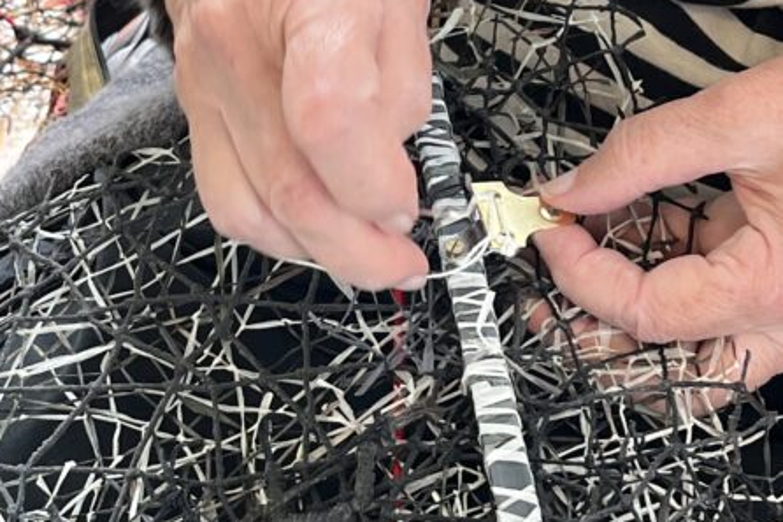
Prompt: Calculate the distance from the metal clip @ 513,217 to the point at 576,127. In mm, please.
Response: 59 mm.

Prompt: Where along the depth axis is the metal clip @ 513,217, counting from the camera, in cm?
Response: 55.9 cm.

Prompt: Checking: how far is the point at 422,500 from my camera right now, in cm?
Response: 53.5 cm.

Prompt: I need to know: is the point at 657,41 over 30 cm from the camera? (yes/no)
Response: Yes.

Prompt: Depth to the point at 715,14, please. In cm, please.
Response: 60.7 cm.

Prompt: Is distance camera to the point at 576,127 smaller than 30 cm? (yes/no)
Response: No.

